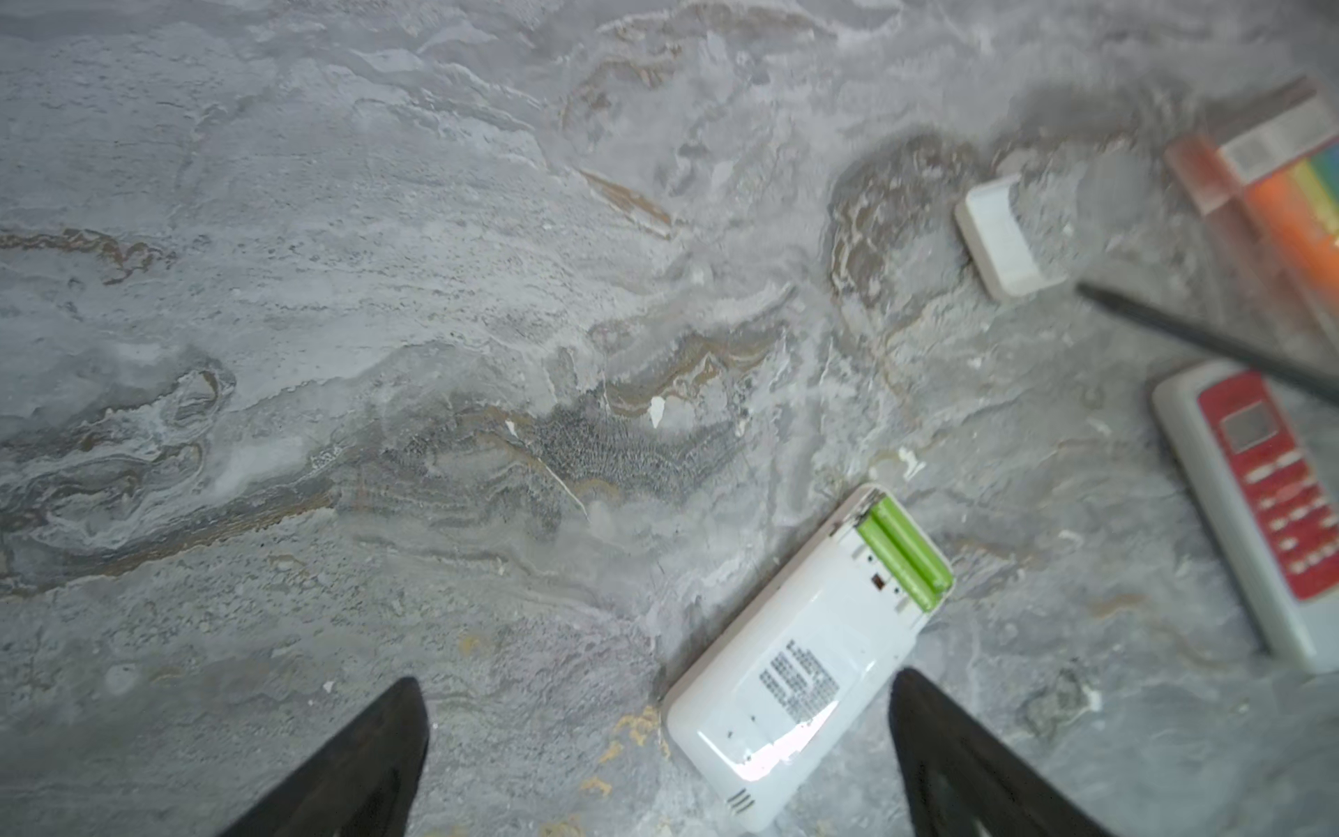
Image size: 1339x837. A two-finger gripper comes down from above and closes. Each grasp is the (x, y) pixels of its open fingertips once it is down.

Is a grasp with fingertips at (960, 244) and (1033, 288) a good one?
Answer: No

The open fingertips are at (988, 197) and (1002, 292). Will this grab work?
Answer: No

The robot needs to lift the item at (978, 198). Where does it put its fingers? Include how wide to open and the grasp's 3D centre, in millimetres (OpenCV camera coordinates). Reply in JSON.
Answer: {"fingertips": [[967, 169], [1009, 331]], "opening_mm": 83, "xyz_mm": [167, -86, 236]}

